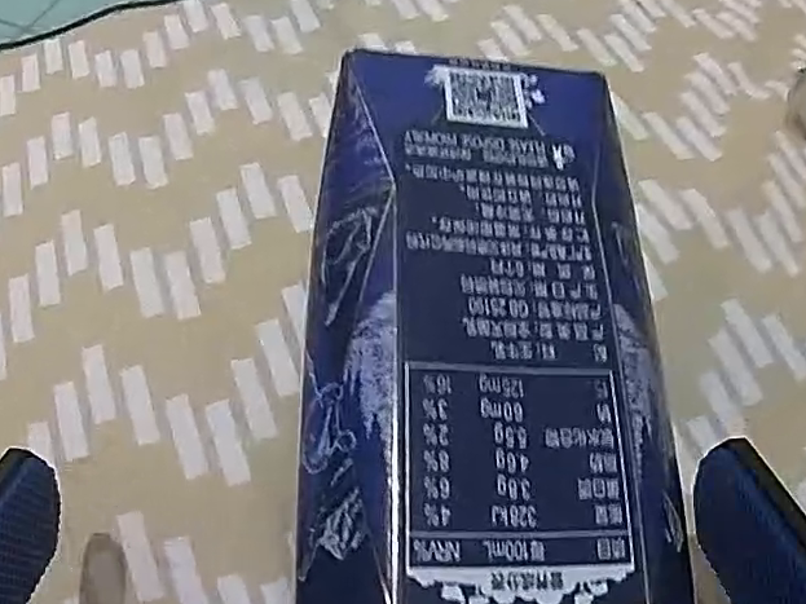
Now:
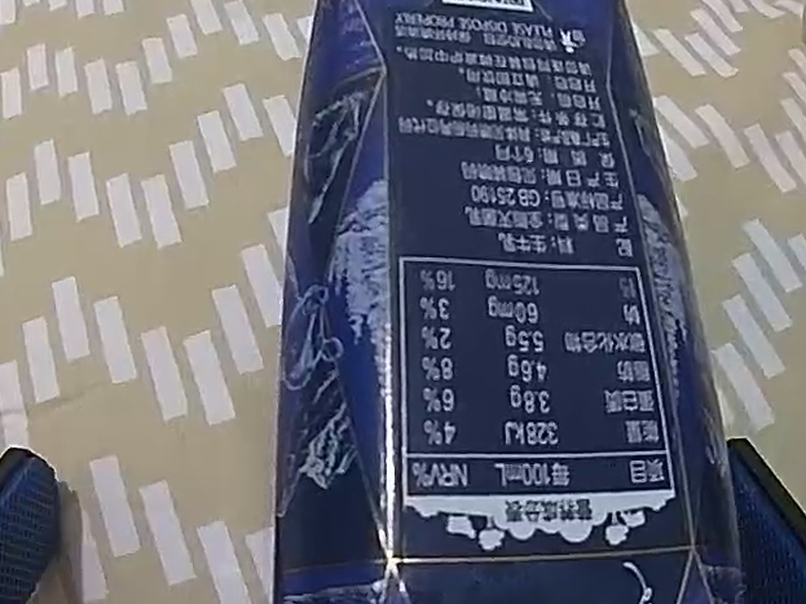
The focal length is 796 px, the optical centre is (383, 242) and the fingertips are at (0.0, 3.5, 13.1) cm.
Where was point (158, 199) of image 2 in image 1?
[179, 273]
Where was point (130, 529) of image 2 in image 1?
[153, 578]
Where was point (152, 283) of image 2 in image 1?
[173, 353]
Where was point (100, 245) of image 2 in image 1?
[125, 314]
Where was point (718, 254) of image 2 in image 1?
[695, 332]
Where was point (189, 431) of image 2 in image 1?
[209, 491]
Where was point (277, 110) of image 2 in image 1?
[289, 190]
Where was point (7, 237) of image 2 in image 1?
[36, 303]
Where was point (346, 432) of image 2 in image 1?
[358, 512]
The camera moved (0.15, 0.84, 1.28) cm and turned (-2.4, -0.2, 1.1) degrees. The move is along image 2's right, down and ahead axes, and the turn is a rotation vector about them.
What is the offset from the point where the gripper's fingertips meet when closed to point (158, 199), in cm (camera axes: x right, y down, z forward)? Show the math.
Same point in image 1: (179, 273)
Lens distortion: small
With the camera's turn undone = (179, 273) rotated by (2.4, 0.2, -1.1) degrees = (182, 244)
Shift in y = 244 - 199 = 45 px
Pixels from centre = 244 - 242 = 2 px
Depth = (focal length * move down - pixels from centre * move ahead) / shift = (796 * 0.84 - 2 * 1.28) / 45 = (668.64 - 2.56) / 45 = 666.08 / 45 = 14.8 cm
Right of the camera = (x - centre x) * depth / focal length = (158 - 383) * 14.8 / 796 = -4.2 cm
Down from the camera = (y - centre y) * depth / focal length = (199 - 242) * 14.8 / 796 = -0.8 cm
Offset = (right, down, depth) - fingertips = (-4.2, -0.8, 14.8) - (0.0, 3.5, 13.1) = (-4.2, -4.3, 1.7) cm
Is that point where the fingertips would close? no
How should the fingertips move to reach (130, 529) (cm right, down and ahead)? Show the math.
Same point in image 1: (153, 578)
Lens distortion: noticeable, but triangulation still works here
With the camera's turn undone = (153, 578) rotated by (2.4, 0.2, -1.1) degrees = (166, 543)
Shift in x = 166 - 130 = 36 px
Pixels from centre = 166 - 383 = -217 px
Depth = (focal length * move right - pixels from centre * move ahead) / shift = (796 * 0.15 - (-217) * 1.28) / 36 = (119.4 - (-277.76)) / 36 = 397.16 / 36 = 11.0 cm
Right of the camera ≈ -3.8 cm
Down from the camera ≈ 4.3 cm
Offset = (right, down, depth) - fingertips = (-3.8, 4.3, 11.0) - (0.0, 3.5, 13.1) = (-3.8, 0.8, -2.1) cm
Is that point where the fingertips would close? maybe
